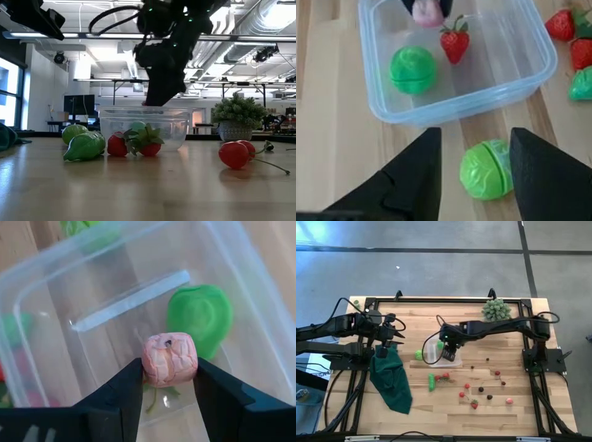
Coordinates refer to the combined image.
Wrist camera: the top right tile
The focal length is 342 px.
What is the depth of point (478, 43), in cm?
39.9
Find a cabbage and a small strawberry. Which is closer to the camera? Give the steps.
Cabbage: pixel (482, 169), depth ≈ 29.1 cm
Small strawberry: pixel (454, 43), depth ≈ 36.3 cm
Depths: 29.1 < 36.3
Answer: cabbage
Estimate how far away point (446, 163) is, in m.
0.34
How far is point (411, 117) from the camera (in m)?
0.31
